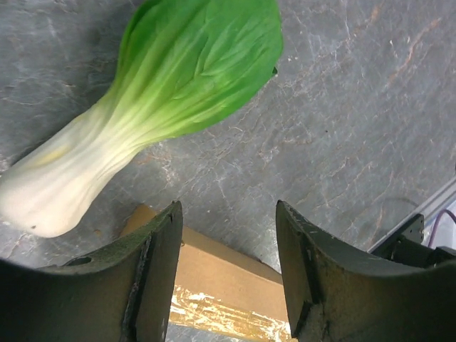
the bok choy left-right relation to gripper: left
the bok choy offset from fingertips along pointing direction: 100mm
